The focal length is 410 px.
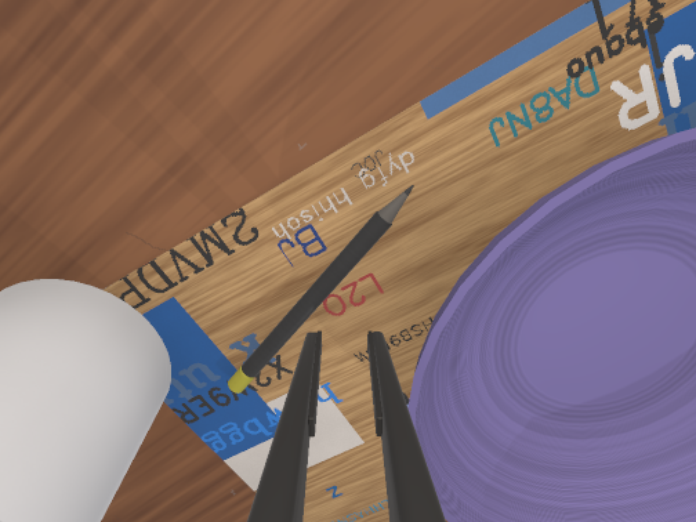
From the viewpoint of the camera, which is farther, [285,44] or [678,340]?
[678,340]

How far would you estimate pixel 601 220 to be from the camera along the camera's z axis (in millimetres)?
157

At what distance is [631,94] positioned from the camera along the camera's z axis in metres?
0.146

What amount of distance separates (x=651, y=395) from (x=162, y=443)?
24.4 cm

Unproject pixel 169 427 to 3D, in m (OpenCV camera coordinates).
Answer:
(-0.089, 0.083, 0.204)

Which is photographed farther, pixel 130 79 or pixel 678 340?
pixel 678 340

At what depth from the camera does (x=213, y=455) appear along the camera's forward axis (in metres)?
0.212

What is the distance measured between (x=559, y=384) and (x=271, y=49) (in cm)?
19.0

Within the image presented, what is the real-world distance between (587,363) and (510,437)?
5.0 centimetres

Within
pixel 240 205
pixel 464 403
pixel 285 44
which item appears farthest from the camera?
pixel 464 403

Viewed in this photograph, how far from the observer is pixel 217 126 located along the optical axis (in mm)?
146

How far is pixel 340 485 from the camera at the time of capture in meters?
0.224

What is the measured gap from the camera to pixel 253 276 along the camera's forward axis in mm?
170

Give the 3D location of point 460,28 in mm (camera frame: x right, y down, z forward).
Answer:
(37, -78, 136)

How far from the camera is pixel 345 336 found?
7.24 inches

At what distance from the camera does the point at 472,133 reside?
0.490 ft

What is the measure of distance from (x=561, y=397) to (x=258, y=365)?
0.145 metres
